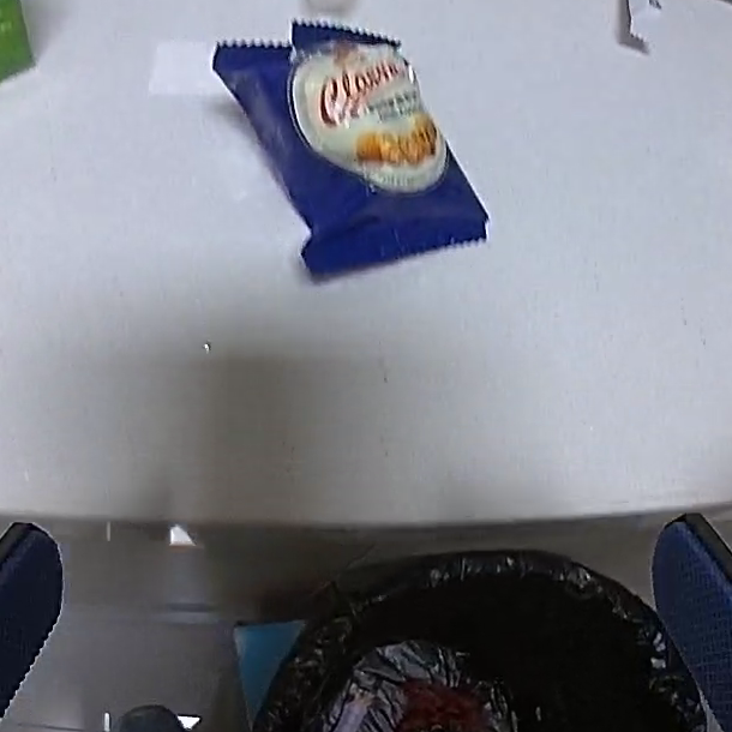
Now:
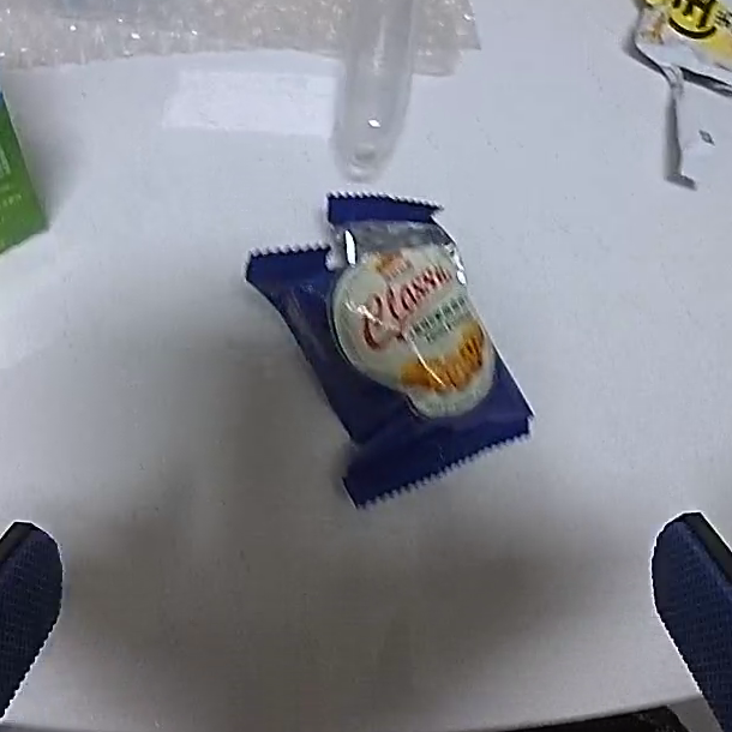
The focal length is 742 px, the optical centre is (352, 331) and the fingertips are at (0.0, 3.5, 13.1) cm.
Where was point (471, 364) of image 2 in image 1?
[424, 148]
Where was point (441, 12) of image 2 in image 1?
out of view
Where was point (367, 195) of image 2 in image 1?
[329, 25]
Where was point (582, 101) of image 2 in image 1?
out of view
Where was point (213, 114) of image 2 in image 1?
out of view
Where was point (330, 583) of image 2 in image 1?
[291, 364]
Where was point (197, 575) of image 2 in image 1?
[160, 355]
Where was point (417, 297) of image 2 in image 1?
[370, 83]
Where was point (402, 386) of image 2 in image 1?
[357, 164]
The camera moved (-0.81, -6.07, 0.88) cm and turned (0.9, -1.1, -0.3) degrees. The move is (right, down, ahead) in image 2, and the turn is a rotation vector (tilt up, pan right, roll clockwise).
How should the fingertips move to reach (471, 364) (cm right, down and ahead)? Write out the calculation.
Same point in image 1: (424, 148)
Lens distortion: small
With the camera's turn undone = (424, 148) rotated by (-0.9, 1.1, 0.3) degrees = (439, 160)
Disparity in y = 160 − 364 = -204 px
Pixels from centre = 160 − 331 = -171 px
Depth = (focal length × move down − pixels from centre × move ahead) / disparity = (742 × (-6.07) − (-171) × 0.88) / (-204) = (-4503.94 − (-150.48)) / (-204) = -4353.46 / (-204) = 21.3 cm
Right of the camera = (x − centre x) × depth / focal length = (471 − 352) × 21.3 / 742 = 3.4 cm
Down from the camera = (y − centre y) × depth / focal length = (364 − 331) × 21.3 / 742 = 0.9 cm
Offset = (right, down, depth) − fingertips = (3.4, 0.9, 21.3) − (0.0, 3.5, 13.1) = (3.4, -2.6, 8.2) cm
Between the fingers? no
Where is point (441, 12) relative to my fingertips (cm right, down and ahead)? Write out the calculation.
Same point in image 1: out of view, so can't triangulate
Estimated depth ≈ 31.9 cm
Right of the camera ≈ 4.1 cm
Down from the camera ≈ -14.7 cm
Offset = (right, down, depth) − fingertips = (4.1, -14.7, 31.9) − (0.0, 3.5, 13.1) = (4.1, -18.2, 18.8) cm
Between the fingers? no
